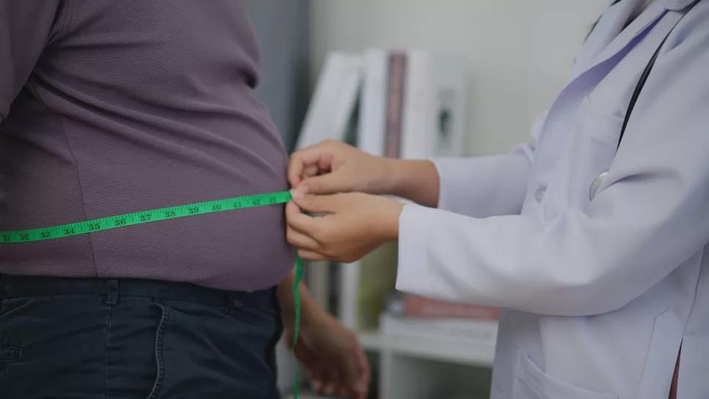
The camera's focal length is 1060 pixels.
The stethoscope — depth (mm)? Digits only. 962
